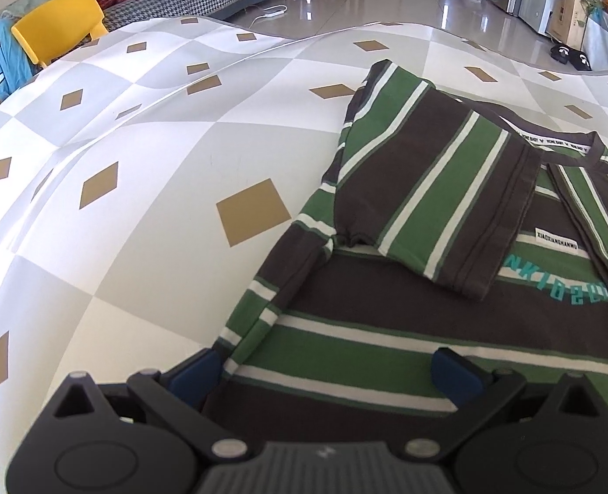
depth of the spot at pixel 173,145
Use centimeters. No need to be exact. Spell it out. Twenty-eight centimetres
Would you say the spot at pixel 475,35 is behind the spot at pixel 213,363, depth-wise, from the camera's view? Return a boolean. True
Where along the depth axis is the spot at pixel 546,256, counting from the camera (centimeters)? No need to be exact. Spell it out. Seventeen centimetres
